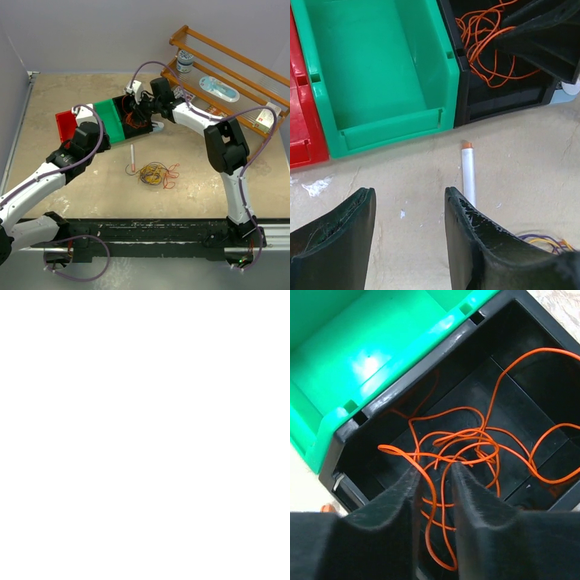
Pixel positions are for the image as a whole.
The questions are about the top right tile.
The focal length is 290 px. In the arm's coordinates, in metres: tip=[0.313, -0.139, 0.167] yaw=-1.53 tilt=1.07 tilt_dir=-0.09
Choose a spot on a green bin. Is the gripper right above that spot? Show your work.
Green bin: pixel (370, 60)
Where the gripper would land: (378, 202)
Offset right in the image: about -0.016 m
Offset up in the image: about 0.149 m
Image right, in the arm's axes = (cos(yaw), sin(yaw)) = (cos(-1.53), sin(-1.53)) = (0.041, -0.999)
Image up, in the arm's axes = (-sin(yaw), cos(yaw)) = (0.999, 0.041)
Move = offset right * image right + offset up * image up = -0.016 * (0.041, -0.999) + 0.149 * (0.999, 0.041) = (0.148, 0.022) m
New position = tip + move = (0.313, -0.139) + (0.148, 0.022) = (0.461, -0.117) m
Distance to move = sqrt(0.148^2 + 0.022^2) = 0.150 m
Lined up (within 0.02 m)? 0.150 >= 0.02, so no
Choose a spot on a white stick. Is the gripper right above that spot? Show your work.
White stick: pixel (468, 172)
Where the gripper would land: (378, 202)
Offset right in the image: about 0.093 m
Offset up in the image: about 0.032 m
Image right, in the arm's axes = (cos(yaw), sin(yaw)) = (cos(-1.53), sin(-1.53)) = (0.041, -0.999)
Image up, in the arm's axes = (-sin(yaw), cos(yaw)) = (0.999, 0.041)
Move = offset right * image right + offset up * image up = 0.093 * (0.041, -0.999) + 0.032 * (0.999, 0.041) = (0.036, -0.092) m
New position = tip + move = (0.313, -0.139) + (0.036, -0.092) = (0.349, -0.231) m
Distance to move = sqrt(0.036^2 + (-0.092)^2) = 0.099 m
Lined up (within 0.02 m)? 0.099 >= 0.02, so no
